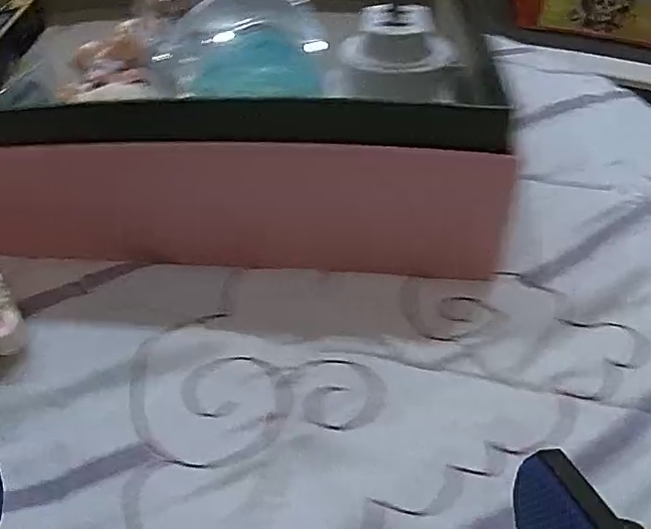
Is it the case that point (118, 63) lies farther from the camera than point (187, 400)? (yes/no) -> Yes.
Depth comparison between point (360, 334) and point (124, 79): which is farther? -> That would be point (124, 79).
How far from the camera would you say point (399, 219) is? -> It's about 0.17m away.
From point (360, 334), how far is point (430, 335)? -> Estimated: 0.02m.
